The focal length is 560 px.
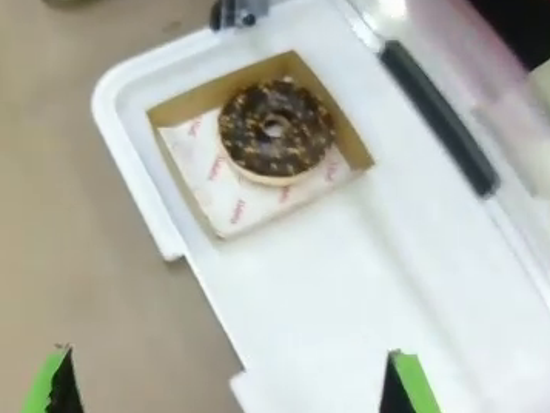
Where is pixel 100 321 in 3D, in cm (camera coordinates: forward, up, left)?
(40.7, -8.8, 13.2)

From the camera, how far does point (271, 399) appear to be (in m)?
0.376

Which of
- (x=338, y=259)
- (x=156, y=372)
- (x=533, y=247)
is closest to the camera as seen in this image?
(x=533, y=247)

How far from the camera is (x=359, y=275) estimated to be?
0.434m

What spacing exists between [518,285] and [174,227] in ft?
0.948

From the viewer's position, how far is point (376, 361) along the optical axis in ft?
1.341

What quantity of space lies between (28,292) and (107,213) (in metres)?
0.091

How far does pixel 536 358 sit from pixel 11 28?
1.904ft

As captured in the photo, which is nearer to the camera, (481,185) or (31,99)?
(481,185)

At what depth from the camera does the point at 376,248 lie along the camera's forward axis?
0.444 meters

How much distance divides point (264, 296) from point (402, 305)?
0.110m

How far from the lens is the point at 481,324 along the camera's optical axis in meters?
0.428

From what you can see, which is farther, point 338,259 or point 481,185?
point 338,259

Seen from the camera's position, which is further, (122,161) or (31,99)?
(31,99)

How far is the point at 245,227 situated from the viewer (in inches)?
16.36

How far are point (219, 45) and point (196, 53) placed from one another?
2.3cm

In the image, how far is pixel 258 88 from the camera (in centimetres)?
46.1

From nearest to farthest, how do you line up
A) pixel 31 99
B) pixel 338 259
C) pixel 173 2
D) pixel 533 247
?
pixel 533 247, pixel 338 259, pixel 31 99, pixel 173 2

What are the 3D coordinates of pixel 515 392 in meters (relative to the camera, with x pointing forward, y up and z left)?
(0.407, -0.147, -0.196)

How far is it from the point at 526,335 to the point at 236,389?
24.4 centimetres

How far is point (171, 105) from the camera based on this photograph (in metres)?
0.448

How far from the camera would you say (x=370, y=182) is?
466 mm

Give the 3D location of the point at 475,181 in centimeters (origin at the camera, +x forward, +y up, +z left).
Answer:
(25.4, 1.2, -9.5)
